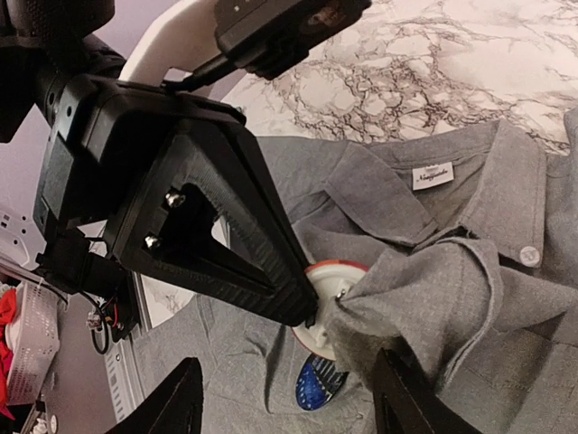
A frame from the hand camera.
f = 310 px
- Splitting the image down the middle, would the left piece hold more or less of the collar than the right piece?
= less
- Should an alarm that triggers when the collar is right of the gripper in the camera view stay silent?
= no
